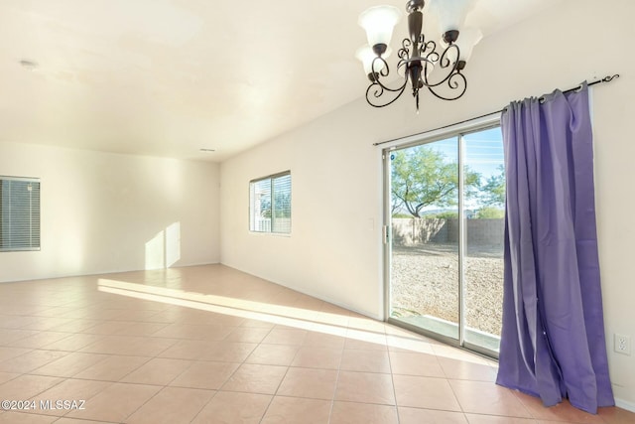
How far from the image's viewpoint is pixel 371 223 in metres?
3.74

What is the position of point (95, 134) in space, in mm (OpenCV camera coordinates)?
(-3634, -1268, 5344)

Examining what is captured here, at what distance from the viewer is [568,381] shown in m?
2.02

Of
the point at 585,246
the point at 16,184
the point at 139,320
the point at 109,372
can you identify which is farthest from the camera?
the point at 16,184

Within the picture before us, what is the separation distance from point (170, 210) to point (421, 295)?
6155 mm

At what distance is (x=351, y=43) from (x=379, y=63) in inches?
37.3

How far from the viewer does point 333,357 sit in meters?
2.74

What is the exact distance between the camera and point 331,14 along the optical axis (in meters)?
2.30

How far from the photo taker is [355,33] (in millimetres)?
2523

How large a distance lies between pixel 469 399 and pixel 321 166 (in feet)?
10.6

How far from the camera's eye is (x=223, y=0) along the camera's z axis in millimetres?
2146

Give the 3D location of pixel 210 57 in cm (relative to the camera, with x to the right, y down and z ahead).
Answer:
(-94, -136, 286)

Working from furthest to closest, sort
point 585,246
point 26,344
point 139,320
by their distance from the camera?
point 139,320 > point 26,344 > point 585,246

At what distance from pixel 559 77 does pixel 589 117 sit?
37 cm

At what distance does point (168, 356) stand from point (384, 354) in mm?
1842

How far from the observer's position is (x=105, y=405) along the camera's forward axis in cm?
204

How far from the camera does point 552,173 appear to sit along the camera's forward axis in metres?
2.13

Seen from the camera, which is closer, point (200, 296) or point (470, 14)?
point (470, 14)

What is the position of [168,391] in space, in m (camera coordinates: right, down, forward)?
(-1.01, 1.22, 2.21)

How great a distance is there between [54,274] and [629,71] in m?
8.42

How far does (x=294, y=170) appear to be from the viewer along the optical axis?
524cm

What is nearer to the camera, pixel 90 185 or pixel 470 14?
pixel 470 14

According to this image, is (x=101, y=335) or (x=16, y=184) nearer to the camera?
(x=101, y=335)
